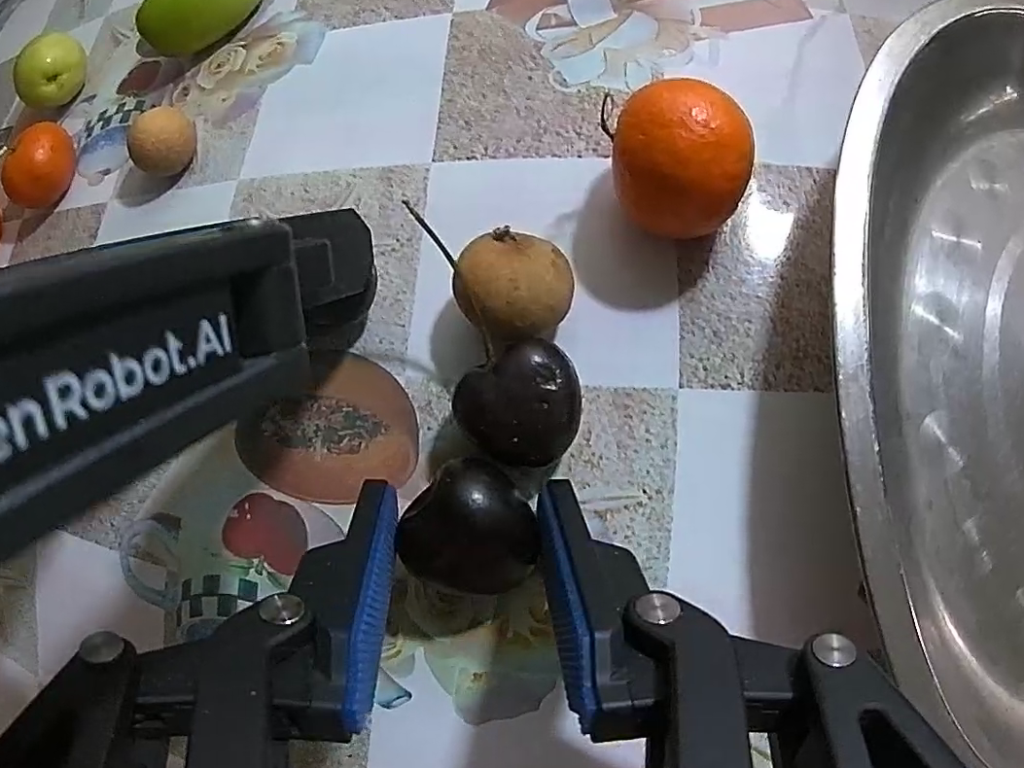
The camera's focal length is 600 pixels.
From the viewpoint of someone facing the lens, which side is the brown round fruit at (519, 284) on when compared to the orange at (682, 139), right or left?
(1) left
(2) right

2

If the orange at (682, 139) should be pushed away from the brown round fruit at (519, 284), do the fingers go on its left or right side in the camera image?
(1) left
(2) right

1

